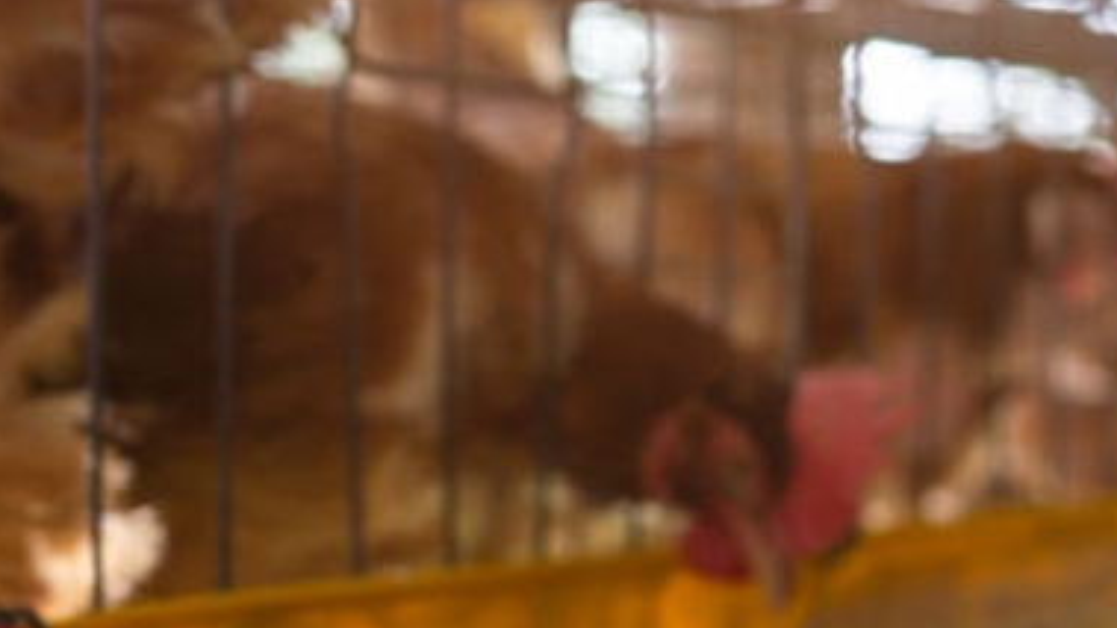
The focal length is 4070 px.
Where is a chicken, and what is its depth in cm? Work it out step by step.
Location: (440, 372)
Opposite edges: (110, 290), (865, 479)
Span in pixels = √((865 - 110)² + (479 - 290)²) = 778 px
True span ≈ 20.3 cm
Depth = focal length · true span / span in pixels = 4070 · 20.3 / 778 = 106.2 cm
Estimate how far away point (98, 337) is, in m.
0.95
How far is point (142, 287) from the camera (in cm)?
98.2
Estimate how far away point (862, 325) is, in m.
1.31
